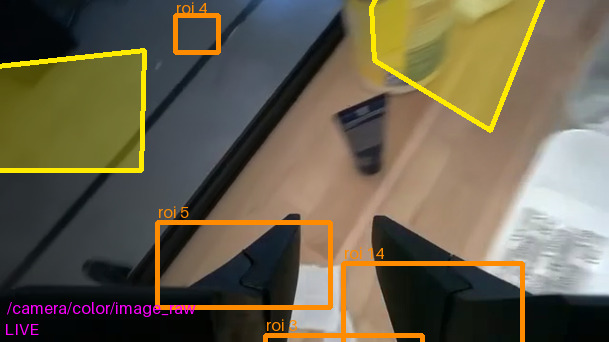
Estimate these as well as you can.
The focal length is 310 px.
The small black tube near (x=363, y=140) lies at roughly 27.1 cm from the camera.
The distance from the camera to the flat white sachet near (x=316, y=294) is 28.1 cm.
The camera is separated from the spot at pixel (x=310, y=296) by 28.1 cm.
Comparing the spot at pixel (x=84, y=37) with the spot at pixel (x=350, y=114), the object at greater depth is the spot at pixel (x=84, y=37).
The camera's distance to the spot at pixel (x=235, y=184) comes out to 35.5 cm.
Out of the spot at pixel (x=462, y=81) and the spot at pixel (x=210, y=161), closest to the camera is the spot at pixel (x=462, y=81).
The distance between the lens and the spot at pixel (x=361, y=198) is 31.3 cm.
